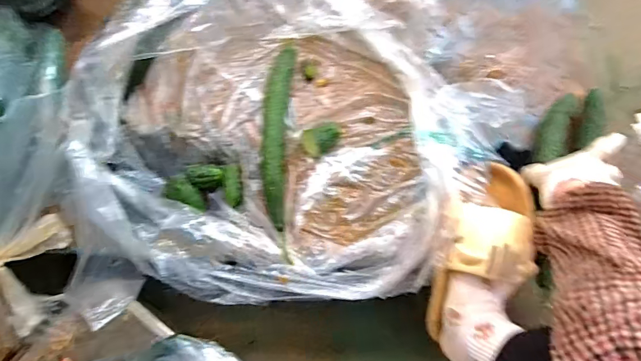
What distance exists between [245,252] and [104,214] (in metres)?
0.166

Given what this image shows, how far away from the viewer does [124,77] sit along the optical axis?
1.876 feet

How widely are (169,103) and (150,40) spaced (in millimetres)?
85

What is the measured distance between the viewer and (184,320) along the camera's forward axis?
591 mm

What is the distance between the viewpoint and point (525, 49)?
2.140ft

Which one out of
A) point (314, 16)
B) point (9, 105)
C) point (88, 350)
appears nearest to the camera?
point (9, 105)

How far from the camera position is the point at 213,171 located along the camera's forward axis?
0.570 metres

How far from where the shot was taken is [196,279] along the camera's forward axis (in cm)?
49.8

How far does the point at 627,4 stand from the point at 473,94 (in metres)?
0.590

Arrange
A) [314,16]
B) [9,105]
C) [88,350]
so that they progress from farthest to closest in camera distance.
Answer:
[314,16] > [88,350] > [9,105]

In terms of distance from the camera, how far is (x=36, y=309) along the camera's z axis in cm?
51.1

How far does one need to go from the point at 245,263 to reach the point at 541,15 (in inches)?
23.25

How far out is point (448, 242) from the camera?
472 millimetres

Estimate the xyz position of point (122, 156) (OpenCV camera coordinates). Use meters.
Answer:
(-0.271, -0.033, 0.566)

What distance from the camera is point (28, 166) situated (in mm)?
488

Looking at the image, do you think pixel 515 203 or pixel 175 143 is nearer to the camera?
pixel 515 203

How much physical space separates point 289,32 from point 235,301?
396 mm

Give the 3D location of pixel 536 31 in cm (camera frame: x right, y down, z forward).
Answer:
(34.2, -23.5, 65.3)

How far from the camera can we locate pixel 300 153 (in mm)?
567

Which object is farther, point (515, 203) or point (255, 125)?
point (255, 125)

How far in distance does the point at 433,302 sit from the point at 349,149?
9.06 inches

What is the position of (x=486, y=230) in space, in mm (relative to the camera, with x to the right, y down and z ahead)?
(187, 57, 465)

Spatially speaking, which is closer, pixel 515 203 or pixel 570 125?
pixel 515 203
